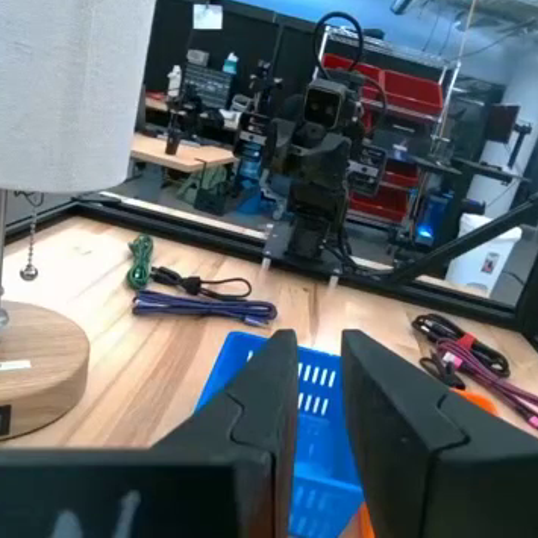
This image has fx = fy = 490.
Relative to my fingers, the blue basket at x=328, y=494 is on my right.
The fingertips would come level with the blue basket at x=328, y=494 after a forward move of 115 mm.
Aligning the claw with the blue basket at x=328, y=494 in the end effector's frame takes 18 mm to the right and 154 mm down.
